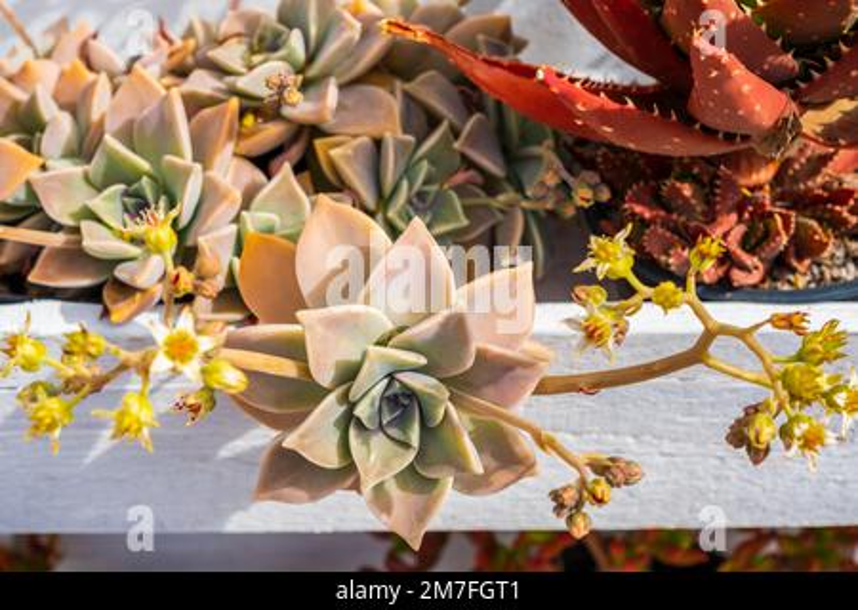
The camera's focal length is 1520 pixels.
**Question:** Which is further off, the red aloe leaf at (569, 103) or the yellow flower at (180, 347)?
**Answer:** red aloe leaf

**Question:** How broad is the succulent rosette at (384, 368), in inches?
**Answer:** 4.1

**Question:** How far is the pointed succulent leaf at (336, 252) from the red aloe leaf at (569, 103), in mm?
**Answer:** 96

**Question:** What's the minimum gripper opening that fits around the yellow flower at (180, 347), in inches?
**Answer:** 0.7

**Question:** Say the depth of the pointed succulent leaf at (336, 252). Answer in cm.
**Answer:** 48.0

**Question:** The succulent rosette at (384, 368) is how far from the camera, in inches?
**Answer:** 18.3

